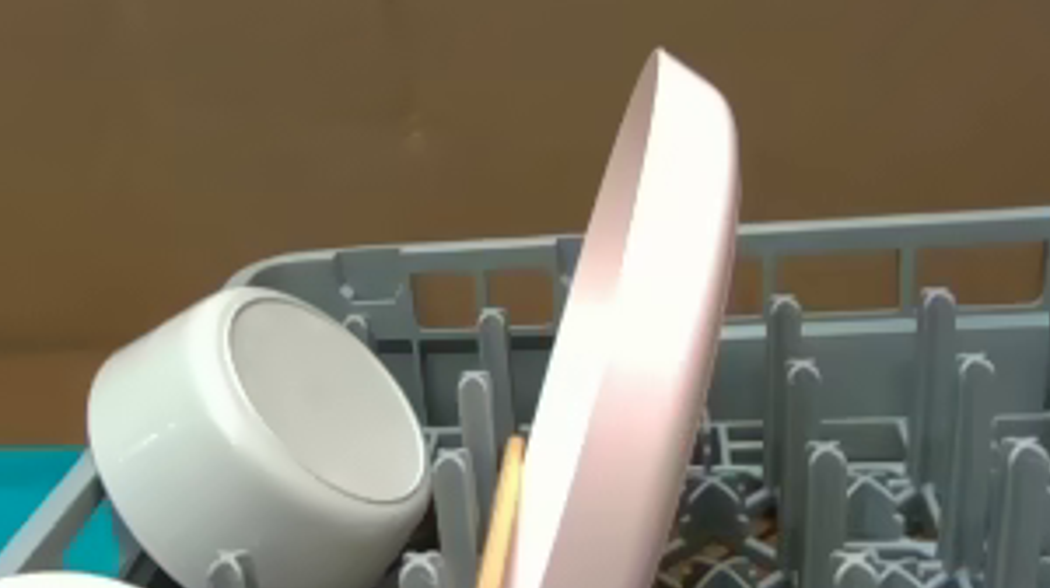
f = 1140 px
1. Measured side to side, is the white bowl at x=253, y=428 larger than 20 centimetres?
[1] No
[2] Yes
[1] No
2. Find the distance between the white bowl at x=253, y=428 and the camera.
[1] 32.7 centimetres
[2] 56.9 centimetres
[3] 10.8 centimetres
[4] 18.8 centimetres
[1] 32.7 centimetres
